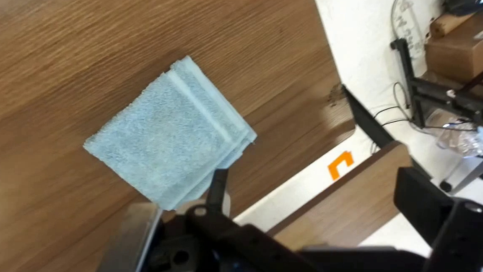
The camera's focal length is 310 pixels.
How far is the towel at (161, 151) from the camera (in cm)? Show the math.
Real span ≈ 18.2 cm
Edge pixels: (127, 182), (224, 97)
Span in the image = √((224 − 127)² + (182 − 97)²) = 129 px
Depth = focal length × real span / span in the image = 310 × 18.2 / 129 = 43.7 cm
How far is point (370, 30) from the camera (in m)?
1.264
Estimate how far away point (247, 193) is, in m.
0.538
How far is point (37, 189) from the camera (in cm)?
40.2
